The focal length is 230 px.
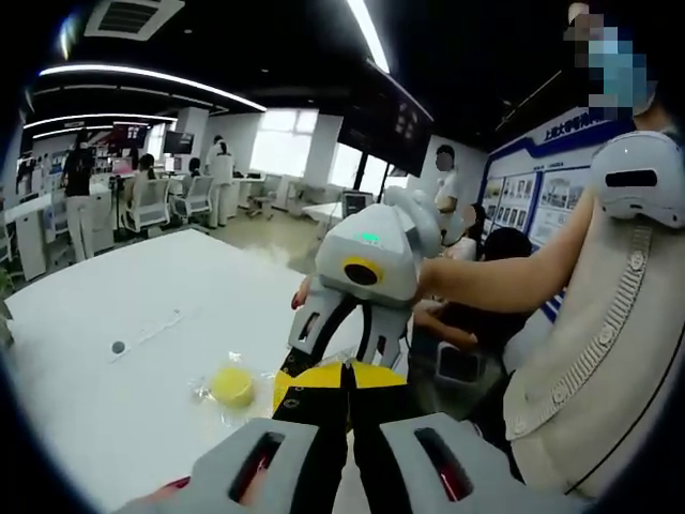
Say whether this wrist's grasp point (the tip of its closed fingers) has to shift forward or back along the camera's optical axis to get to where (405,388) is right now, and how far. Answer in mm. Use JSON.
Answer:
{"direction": "back", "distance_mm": 52}

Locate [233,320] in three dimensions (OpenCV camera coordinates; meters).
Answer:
(-0.300, 0.168, 0.532)

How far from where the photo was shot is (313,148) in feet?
15.84

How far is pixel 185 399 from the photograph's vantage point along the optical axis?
0.28 meters

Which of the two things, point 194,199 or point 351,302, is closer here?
point 351,302

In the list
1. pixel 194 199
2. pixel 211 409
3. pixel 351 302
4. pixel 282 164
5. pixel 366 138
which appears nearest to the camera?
pixel 351 302

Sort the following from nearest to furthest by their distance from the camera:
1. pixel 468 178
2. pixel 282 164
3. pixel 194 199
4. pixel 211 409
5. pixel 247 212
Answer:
1. pixel 211 409
2. pixel 194 199
3. pixel 468 178
4. pixel 247 212
5. pixel 282 164

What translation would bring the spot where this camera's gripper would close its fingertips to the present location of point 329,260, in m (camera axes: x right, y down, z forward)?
(-0.009, -0.048, 0.026)

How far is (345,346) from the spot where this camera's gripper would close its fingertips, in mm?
471

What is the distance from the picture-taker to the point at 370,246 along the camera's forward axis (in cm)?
13.4

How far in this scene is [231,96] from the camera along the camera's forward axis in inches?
135.93

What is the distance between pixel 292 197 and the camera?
4984 millimetres

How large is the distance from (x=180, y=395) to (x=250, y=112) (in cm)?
656.8

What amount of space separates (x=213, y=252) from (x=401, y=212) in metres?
0.94

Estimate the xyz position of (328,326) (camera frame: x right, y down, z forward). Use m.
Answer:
(-0.015, 0.055, 0.175)

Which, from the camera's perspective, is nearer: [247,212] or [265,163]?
[247,212]

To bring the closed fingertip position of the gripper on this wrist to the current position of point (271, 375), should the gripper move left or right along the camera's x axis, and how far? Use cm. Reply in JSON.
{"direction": "left", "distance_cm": 15.6}

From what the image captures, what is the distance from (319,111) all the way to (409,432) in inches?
227.00

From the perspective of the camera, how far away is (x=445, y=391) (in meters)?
0.96

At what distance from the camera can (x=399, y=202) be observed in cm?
16.3

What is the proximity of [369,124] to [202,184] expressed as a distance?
2822 mm

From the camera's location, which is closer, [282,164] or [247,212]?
[247,212]

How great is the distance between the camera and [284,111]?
471.6cm

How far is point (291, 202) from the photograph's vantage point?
5.02 m

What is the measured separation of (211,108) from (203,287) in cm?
690.7

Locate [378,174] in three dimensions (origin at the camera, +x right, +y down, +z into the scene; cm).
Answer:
(68.2, -180.3, 464.9)

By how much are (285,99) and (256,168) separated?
1.94 metres
